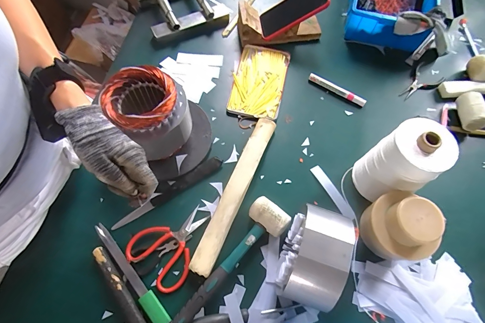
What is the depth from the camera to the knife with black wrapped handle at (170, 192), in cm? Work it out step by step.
Opposite edges: (113, 230), (219, 159)
Physical size parallel to the image plane ≈ 25.4 cm
Apparent size = √((219 - 113)² + (230 - 159)²) = 128 px
Focal length ≈ 280 px
Depth = focal length · physical size / apparent size = 280 · 25.4 / 128 = 55.6 cm
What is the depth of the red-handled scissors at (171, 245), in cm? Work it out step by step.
Opposite edges: (197, 205), (161, 292)
Physical size parallel to the image plane ≈ 17.2 cm
Apparent size = √((197 - 161)² + (292 - 205)²) = 94 px
Depth = focal length · physical size / apparent size = 280 · 17.2 / 94 = 51.2 cm
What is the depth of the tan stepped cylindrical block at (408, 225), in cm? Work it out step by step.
Opposite edges: (359, 225), (445, 225)
Physical size parallel to the image plane ≈ 14.7 cm
Apparent size = 445 - 359 = 86 px
Depth = focal length · physical size / apparent size = 280 · 14.7 / 86 = 47.9 cm
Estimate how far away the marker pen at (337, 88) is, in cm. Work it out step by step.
Opposite edges: (309, 76), (365, 104)
Physical size parallel to the image plane ≈ 14.6 cm
Apparent size = √((365 - 309)² + (104 - 76)²) = 63 px
Depth = focal length · physical size / apparent size = 280 · 14.6 / 63 = 64.9 cm
